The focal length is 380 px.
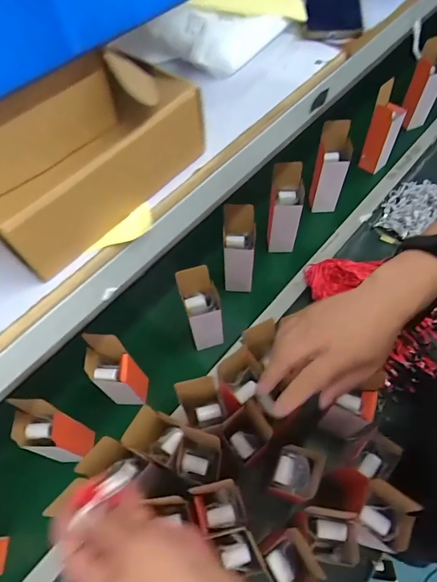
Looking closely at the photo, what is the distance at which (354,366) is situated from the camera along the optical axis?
36.6 centimetres

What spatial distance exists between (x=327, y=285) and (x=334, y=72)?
48.3 cm

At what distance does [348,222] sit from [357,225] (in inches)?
1.02

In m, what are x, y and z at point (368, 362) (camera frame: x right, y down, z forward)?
(0.145, 0.070, 0.368)

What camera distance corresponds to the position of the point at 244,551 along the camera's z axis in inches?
20.80

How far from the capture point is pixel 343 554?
518 millimetres

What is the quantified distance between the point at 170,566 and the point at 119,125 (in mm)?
368

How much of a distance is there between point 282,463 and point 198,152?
0.460m

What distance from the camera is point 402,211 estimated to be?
3.134 ft

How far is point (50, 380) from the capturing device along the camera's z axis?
0.731m

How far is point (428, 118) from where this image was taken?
1.091m

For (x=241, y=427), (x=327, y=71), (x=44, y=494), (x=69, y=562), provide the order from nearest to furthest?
(x=69, y=562) < (x=327, y=71) < (x=241, y=427) < (x=44, y=494)

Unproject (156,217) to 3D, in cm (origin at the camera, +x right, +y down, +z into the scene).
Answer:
(-5.9, -7.1, 36.7)

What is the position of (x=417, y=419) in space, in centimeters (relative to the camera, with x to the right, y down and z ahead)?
(39.4, 25.5, 75.5)

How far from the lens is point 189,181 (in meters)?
0.384

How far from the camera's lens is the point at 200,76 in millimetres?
468

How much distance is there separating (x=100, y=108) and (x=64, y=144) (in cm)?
4.8

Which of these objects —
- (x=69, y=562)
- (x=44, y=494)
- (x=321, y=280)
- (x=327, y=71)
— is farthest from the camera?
(x=321, y=280)

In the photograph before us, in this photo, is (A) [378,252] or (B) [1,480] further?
(A) [378,252]

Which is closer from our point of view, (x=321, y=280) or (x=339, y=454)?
(x=339, y=454)

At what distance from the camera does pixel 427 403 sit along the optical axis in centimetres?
76.0

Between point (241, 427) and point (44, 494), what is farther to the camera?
point (44, 494)

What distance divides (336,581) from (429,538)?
7.35 inches
